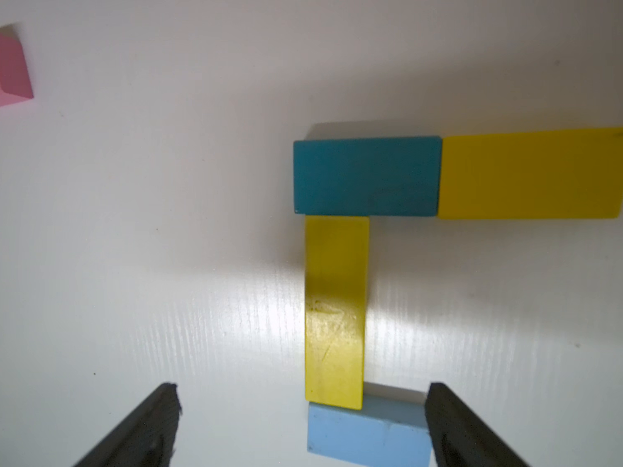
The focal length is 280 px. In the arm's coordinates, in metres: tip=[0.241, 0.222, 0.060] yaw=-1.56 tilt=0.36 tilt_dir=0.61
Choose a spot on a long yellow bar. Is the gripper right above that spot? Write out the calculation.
Long yellow bar: at (334, 311)
Where the gripper would land: (316, 342)
Gap right in the image ≈ 0.008 m
Gap up in the image ≈ 0.016 m
Image right, in the arm's axes = (cos(yaw), sin(yaw)) = (cos(-1.56), sin(-1.56)) = (0.011, -1.000)
Image up, in the arm's axes = (-sin(yaw), cos(yaw)) = (1.000, 0.011)
Move = gap right × image right + gap up × image up = 0.008 × (0.011, -1.000) + 0.016 × (1.000, 0.011) = (0.016, -0.008) m
New position = tip + move = (0.241, 0.222) + (0.016, -0.008) = (0.257, 0.214) m
Length of the move = √(0.016² + (-0.008)²) = 0.018 m
Lined up (within 0.02 m)? 0.018 < 0.02, so yes
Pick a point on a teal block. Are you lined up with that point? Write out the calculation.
Teal block: at (366, 177)
Where the gripper would land: (316, 342)
Gap right in the image ≈ 0.020 m
Gap up in the image ≈ 0.074 m
Image right, in the arm's axes = (cos(yaw), sin(yaw)) = (cos(-1.56), sin(-1.56)) = (0.011, -1.000)
Image up, in the arm's axes = (-sin(yaw), cos(yaw)) = (1.000, 0.011)
Move = gap right × image right + gap up × image up = 0.020 × (0.011, -1.000) + 0.074 × (1.000, 0.011) = (0.074, -0.019) m
New position = tip + move = (0.241, 0.222) + (0.074, -0.019) = (0.315, 0.203) m
Length of the move = √(0.074² + (-0.019)²) = 0.076 m
Lined up (within 0.02 m)? 0.076 ≥ 0.02, so no
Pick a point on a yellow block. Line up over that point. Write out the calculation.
Yellow block: at (534, 173)
Where the gripper would land: (316, 342)
Gap right in the image ≈ 0.082 m
Gap up in the image ≈ 0.075 m
Image right, in the arm's axes = (cos(yaw), sin(yaw)) = (cos(-1.56), sin(-1.56)) = (0.011, -1.000)
Image up, in the arm's axes = (-sin(yaw), cos(yaw)) = (1.000, 0.011)
Move = gap right × image right + gap up × image up = 0.082 × (0.011, -1.000) + 0.075 × (1.000, 0.011) = (0.076, -0.081) m
New position = tip + move = (0.241, 0.222) + (0.076, -0.081) = (0.317, 0.141) m
Length of the move = √(0.076² + (-0.081)²) = 0.111 m
Lined up before the move (within 0.02 m)? 0.111 ≥ 0.02, so no
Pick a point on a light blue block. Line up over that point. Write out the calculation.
Light blue block: at (369, 436)
Where the gripper would land: (316, 342)
Gap right in the image ≈ 0.028 m
Gap up in the image ≈ -0.044 m
Image right, in the arm's axes = (cos(yaw), sin(yaw)) = (cos(-1.56), sin(-1.56)) = (0.011, -1.000)
Image up, in the arm's axes = (-sin(yaw), cos(yaw)) = (1.000, 0.011)
Move = gap right × image right + gap up × image up = 0.028 × (0.011, -1.000) + (-0.044) × (1.000, 0.011) = (-0.044, -0.028) m
New position = tip + move = (0.241, 0.222) + (-0.044, -0.028) = (0.197, 0.194) m
Length of the move = √((-0.044)² + (-0.028)²) = 0.052 m
Lined up before the move (within 0.02 m)? 0.052 ≥ 0.02, so no
